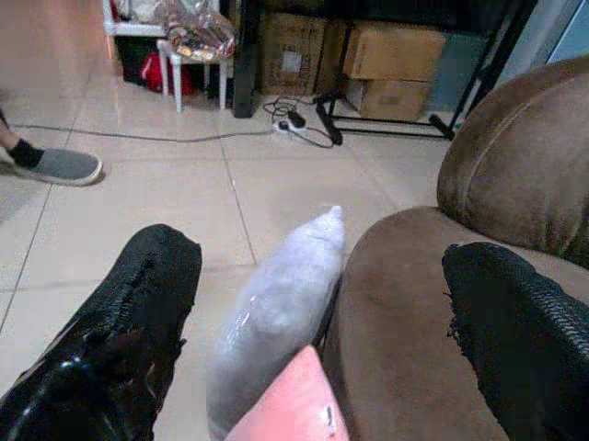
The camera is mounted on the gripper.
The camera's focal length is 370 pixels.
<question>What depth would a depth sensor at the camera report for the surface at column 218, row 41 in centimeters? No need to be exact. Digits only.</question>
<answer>149</answer>
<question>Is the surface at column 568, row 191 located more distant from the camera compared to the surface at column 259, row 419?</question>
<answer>Yes.</answer>
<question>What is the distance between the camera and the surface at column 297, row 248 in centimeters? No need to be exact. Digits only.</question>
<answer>53</answer>
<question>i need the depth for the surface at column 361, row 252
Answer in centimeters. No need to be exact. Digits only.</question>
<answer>56</answer>
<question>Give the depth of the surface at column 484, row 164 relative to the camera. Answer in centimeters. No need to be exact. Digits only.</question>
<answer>58</answer>
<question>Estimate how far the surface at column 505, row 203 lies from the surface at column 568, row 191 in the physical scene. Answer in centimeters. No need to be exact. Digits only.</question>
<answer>9</answer>
